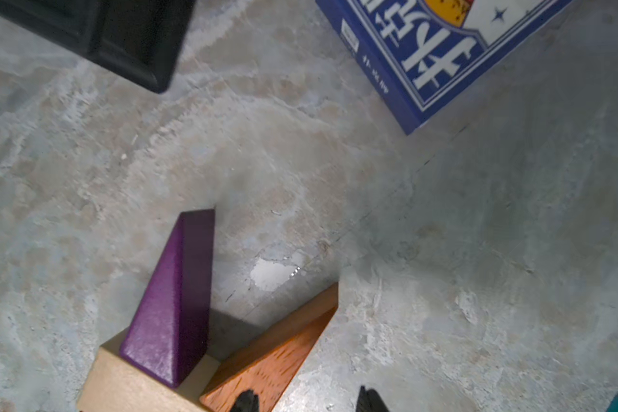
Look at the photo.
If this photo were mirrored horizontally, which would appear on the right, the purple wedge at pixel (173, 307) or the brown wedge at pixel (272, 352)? the purple wedge
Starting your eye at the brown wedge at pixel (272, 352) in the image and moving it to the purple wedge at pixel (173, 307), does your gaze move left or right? left
